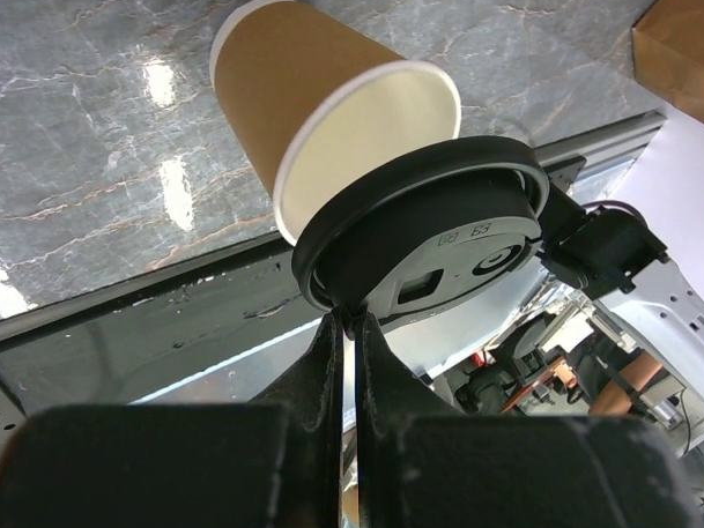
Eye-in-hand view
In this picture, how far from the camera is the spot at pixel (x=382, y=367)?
around 0.097 meters

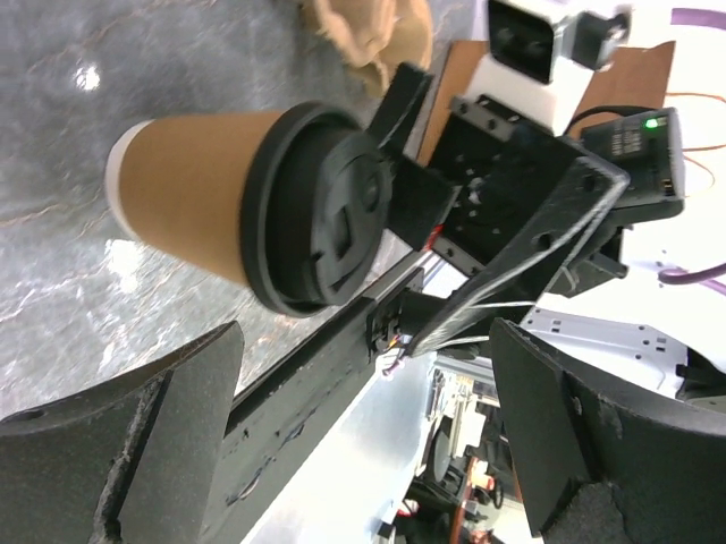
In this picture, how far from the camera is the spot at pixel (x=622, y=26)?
around 0.200 meters

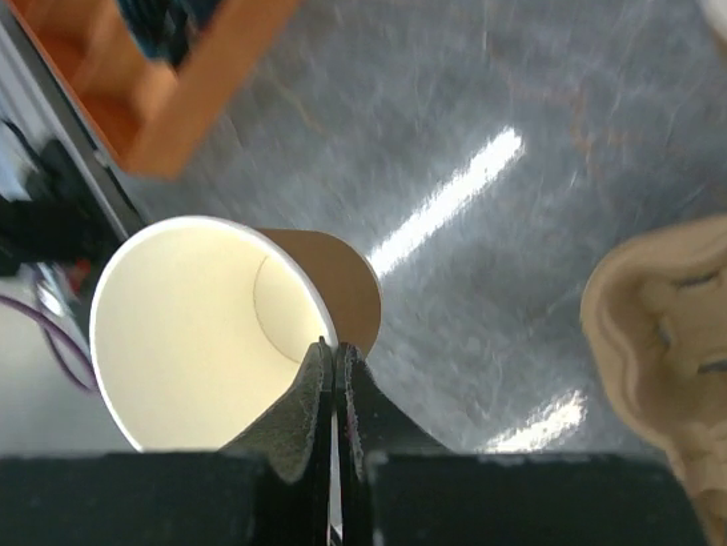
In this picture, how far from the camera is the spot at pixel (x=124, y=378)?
around 0.171 meters

